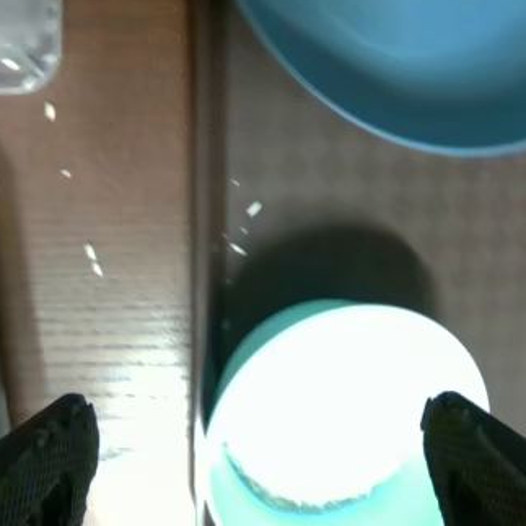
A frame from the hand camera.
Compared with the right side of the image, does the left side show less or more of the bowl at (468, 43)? less
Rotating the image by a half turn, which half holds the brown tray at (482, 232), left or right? left
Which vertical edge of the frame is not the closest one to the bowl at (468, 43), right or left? left
